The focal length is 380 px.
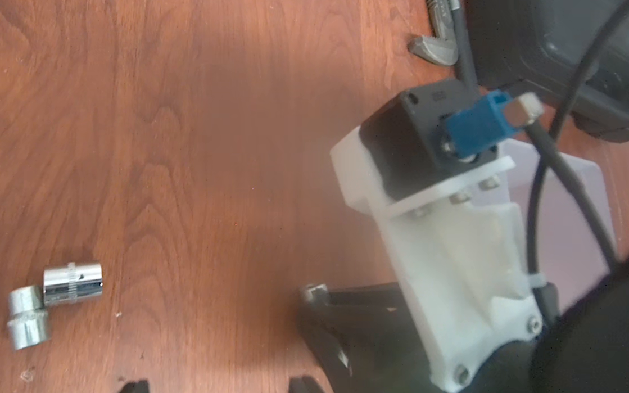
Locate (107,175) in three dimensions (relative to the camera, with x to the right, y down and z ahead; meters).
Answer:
(-0.109, -0.010, 0.179)

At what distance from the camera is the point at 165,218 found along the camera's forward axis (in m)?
0.195

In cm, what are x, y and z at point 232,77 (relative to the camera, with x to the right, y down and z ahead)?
(-5.4, -7.2, 23.5)

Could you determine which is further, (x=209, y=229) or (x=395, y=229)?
(x=209, y=229)

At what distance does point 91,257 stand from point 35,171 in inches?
1.92

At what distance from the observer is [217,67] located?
0.754 ft

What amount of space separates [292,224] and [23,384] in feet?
0.528

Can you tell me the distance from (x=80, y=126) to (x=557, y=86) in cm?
38.9

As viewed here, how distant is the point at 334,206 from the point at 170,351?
0.136 metres

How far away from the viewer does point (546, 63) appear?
0.351m

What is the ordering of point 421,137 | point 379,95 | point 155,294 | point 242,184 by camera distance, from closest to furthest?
point 421,137 < point 155,294 < point 242,184 < point 379,95

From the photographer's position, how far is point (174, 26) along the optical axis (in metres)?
0.216

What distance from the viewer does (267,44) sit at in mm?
256

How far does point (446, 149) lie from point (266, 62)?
0.481ft

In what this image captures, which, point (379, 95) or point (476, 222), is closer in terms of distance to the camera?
point (476, 222)

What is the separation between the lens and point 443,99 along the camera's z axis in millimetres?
161

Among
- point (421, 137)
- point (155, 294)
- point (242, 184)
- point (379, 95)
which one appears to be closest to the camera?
point (421, 137)

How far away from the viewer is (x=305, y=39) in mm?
278

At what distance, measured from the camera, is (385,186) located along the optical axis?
6.32 inches

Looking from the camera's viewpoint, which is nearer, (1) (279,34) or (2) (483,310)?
(2) (483,310)

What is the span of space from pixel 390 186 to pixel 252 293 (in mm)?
105

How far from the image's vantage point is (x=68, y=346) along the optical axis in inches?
6.21

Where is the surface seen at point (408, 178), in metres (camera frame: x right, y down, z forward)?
(0.033, -0.007, 0.155)
